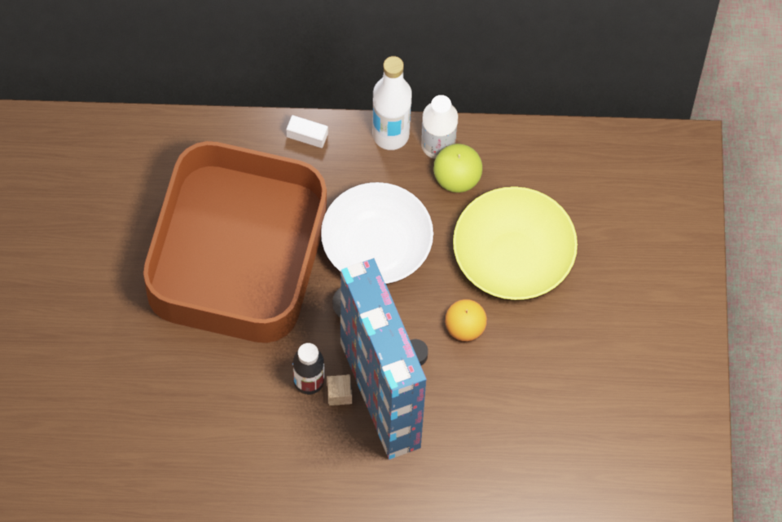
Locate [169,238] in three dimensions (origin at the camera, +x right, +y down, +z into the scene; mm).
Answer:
(-353, -36, 4420)

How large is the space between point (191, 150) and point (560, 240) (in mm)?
603

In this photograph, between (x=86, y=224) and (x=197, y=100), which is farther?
(x=197, y=100)

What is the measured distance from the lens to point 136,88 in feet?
16.48

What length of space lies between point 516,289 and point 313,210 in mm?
351

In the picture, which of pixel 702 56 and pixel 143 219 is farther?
pixel 702 56

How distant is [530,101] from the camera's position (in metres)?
5.03

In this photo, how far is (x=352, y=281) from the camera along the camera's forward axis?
408.9cm

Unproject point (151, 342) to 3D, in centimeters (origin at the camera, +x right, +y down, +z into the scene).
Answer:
(-37.5, 12.8, 434.9)

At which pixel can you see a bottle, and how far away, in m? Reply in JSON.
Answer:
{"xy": [438, 126], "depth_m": 4.398}

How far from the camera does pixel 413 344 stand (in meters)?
4.33

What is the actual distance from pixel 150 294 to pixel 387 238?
1.292ft

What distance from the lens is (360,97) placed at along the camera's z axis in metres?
5.03

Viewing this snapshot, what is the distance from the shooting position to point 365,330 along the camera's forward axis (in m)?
4.07

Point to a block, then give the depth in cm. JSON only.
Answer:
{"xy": [307, 131], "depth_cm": 447.4}

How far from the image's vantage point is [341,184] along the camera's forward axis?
4469 mm

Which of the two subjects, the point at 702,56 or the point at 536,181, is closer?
the point at 536,181

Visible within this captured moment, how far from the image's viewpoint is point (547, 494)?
13.964 ft

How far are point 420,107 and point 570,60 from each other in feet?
1.06
